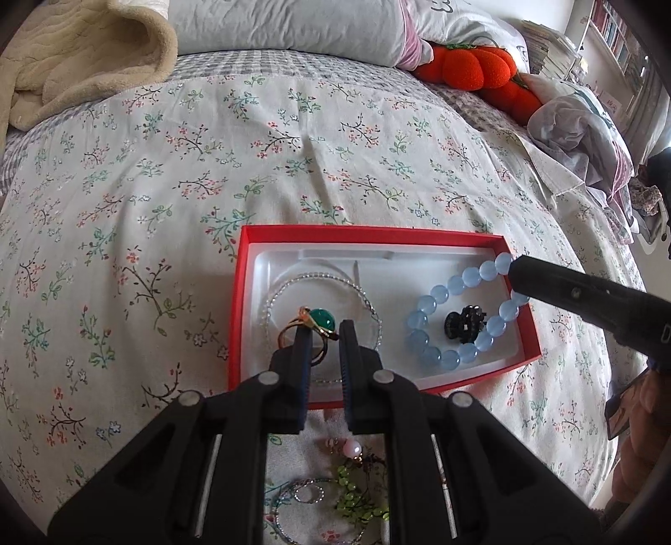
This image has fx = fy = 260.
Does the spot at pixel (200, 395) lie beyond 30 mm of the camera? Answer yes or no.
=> Yes.
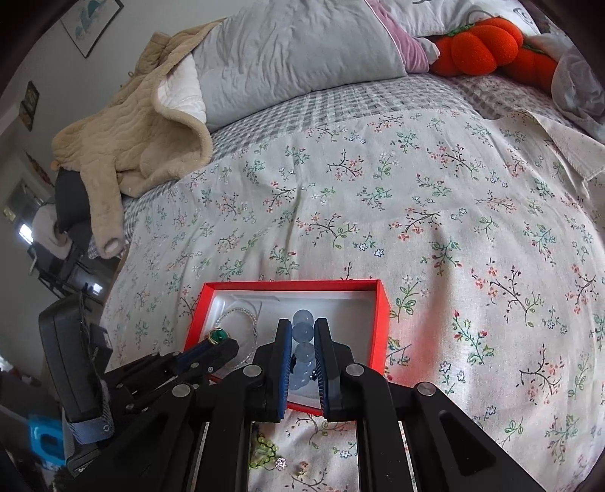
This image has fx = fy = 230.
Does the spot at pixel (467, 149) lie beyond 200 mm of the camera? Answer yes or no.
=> Yes.
